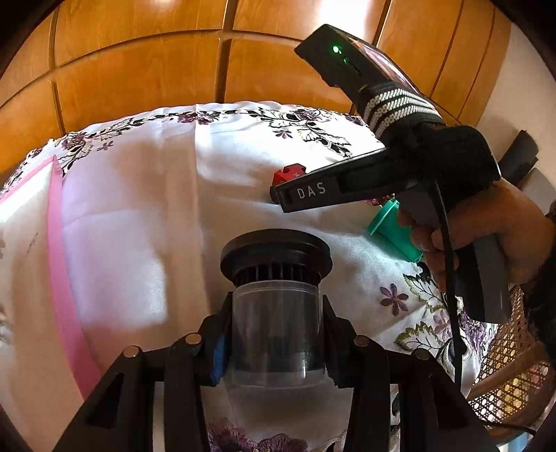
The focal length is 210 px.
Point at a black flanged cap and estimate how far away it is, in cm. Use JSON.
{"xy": [263, 255], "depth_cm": 9.3}
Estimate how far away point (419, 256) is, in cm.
16.5
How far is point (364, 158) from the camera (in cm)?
8.0
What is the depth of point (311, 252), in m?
0.10
